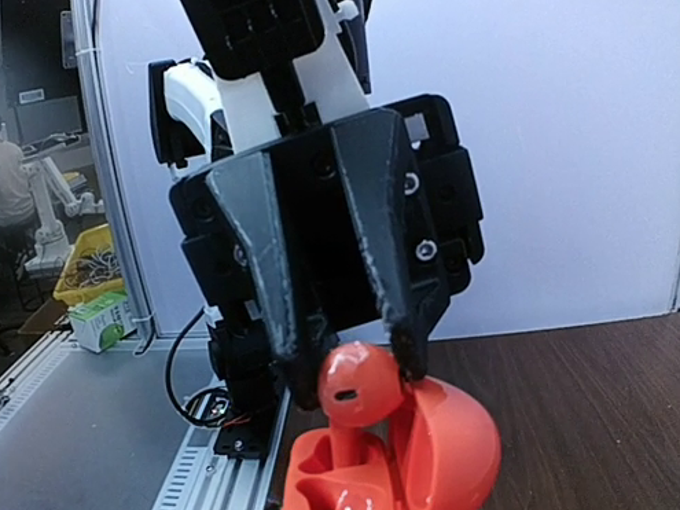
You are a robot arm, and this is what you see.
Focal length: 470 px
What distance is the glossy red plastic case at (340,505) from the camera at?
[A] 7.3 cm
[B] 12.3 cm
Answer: A
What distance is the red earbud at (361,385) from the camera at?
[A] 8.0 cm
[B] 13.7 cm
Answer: A
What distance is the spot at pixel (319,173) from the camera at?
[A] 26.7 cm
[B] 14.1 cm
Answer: B
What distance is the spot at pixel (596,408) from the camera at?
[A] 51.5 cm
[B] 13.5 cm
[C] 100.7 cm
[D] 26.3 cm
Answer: A
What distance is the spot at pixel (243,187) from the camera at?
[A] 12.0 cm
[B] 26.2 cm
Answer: A
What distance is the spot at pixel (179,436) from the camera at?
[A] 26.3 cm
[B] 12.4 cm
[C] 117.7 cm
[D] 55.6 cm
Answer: D
